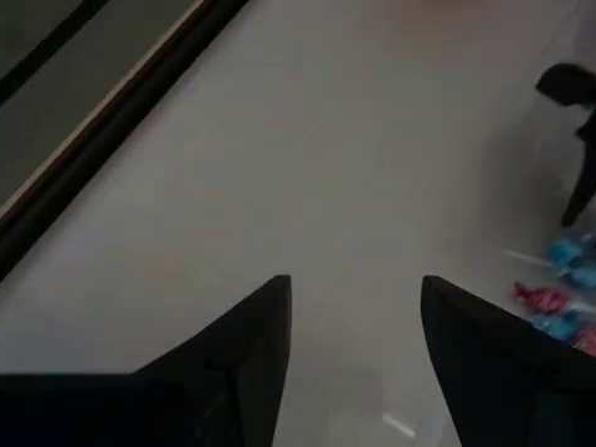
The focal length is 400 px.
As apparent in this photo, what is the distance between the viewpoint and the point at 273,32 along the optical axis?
37.7 cm

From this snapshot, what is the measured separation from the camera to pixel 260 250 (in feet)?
1.005

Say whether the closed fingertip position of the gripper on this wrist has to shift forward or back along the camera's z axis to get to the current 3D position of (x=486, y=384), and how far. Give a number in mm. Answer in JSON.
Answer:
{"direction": "back", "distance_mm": 37}

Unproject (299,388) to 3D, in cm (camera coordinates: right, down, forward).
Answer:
(0.2, 11.2, 27.3)

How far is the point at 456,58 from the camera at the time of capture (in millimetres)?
365

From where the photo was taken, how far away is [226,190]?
323 mm

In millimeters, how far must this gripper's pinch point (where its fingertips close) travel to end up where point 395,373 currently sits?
193

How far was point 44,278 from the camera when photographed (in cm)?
30.0

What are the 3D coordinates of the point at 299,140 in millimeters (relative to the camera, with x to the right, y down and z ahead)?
(2, -69, 337)

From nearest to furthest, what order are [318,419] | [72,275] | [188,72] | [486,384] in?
[486,384]
[318,419]
[72,275]
[188,72]

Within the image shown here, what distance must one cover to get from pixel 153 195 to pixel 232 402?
0.944 ft

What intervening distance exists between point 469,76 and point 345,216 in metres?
0.182

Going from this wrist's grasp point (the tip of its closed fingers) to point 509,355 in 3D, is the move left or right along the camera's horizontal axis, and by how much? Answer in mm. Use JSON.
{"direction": "right", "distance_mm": 17}

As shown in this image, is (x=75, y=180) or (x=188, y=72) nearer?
(x=75, y=180)

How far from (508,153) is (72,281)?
0.358m

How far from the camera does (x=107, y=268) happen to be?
0.994 ft

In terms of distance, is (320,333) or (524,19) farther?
(524,19)

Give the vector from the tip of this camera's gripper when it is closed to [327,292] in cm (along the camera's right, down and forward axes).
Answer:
(0.4, 3.0, 18.6)

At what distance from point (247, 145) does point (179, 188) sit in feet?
0.211

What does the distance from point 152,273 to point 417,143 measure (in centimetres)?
23.5

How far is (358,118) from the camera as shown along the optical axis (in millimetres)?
344

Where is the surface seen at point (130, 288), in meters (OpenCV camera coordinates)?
(-0.120, 0.047, 0.298)

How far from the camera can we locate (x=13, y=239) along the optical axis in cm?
29.7

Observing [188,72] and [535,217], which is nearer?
[535,217]

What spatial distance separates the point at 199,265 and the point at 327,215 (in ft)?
0.339

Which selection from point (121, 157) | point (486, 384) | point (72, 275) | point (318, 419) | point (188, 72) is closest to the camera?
point (486, 384)

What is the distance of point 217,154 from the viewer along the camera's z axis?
13.15 inches
